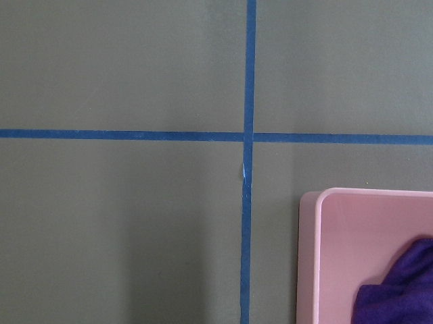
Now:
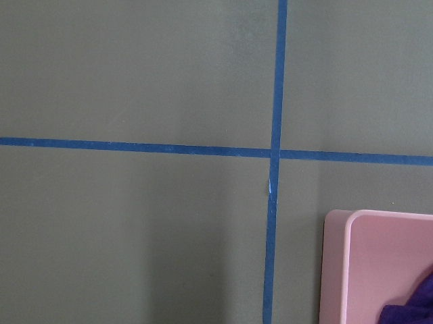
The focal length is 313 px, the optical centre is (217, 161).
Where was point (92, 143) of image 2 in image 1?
[58, 132]
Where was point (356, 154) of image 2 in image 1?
[329, 134]
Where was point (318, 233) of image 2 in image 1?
[294, 216]
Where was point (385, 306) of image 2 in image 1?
[361, 286]
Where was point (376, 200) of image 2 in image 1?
[350, 180]
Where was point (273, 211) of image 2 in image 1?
[248, 196]
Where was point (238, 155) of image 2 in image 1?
[211, 140]
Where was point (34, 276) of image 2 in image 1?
[2, 273]
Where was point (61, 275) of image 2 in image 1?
[31, 271]
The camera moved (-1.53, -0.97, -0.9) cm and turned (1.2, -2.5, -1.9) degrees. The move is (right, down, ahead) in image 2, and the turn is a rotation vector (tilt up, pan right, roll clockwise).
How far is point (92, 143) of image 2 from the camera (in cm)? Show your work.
Match in image 1: (58, 132)
Lens distortion: small
Without the rotation = (58, 132) rotated by (-1.2, 2.5, 1.9) degrees = (76, 134)
Parallax in x = 76 − 92 = -16 px
Pixels from centre = 76 − 217 = -141 px
Depth = (focal length × move right − pixels from centre × move ahead) ÷ parallax = (313 × (-1.53) − (-141) × (-0.9)) ÷ (-16) = (-478.89 − 126.9) ÷ (-16) = -605.79 ÷ (-16) = 37.9 cm
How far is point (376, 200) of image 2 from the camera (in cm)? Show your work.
Match in image 1: (350, 180)
Lens distortion: small
Without the rotation = (350, 180) rotated by (-1.2, 2.5, 1.9) degrees = (366, 192)
Parallax in x = 366 − 376 = -10 px
Pixels from centre = 366 − 217 = 149 px
Depth = (focal length × move right − pixels from centre × move ahead) ÷ parallax = (313 × (-1.53) − 149 × (-0.9)) ÷ (-10) = (-478.89 − (-134.1)) ÷ (-10) = -344.79 ÷ (-10) = 34.5 cm
